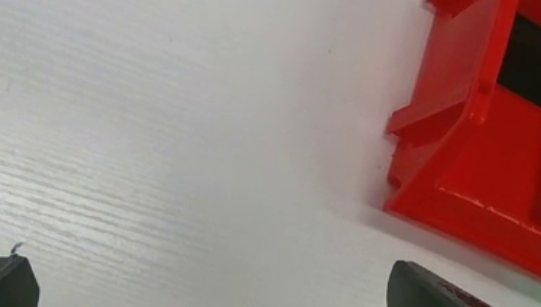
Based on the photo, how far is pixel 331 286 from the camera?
0.33 meters

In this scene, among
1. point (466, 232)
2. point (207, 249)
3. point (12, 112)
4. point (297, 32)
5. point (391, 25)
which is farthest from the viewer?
point (391, 25)

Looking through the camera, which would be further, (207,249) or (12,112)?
(207,249)

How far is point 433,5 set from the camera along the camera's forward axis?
39.8 centimetres

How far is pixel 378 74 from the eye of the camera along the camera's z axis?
0.37 metres

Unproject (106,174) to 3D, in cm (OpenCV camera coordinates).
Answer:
(-8.0, 1.0, 30.1)

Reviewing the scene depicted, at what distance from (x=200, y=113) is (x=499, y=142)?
0.19m

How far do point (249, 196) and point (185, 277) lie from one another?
0.05 m

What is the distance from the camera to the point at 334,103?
0.36 m

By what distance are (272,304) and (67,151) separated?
12.8cm

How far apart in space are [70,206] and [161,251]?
0.05 metres

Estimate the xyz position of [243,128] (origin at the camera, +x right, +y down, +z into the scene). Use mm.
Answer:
(-15, -13, 333)

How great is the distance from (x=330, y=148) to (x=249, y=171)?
50mm

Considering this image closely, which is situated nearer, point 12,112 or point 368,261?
point 12,112

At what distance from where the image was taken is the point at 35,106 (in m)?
0.29

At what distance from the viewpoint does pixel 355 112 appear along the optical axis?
0.36m

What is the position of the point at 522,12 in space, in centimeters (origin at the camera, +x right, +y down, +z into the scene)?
(15.8, -8.8, 41.2)

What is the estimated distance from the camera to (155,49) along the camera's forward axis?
32.4cm

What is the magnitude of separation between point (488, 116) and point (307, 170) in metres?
0.13

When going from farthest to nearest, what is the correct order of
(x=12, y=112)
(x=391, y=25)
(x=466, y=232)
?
(x=391, y=25)
(x=466, y=232)
(x=12, y=112)

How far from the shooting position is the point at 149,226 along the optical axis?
11.94 inches

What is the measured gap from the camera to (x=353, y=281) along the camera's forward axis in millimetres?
339
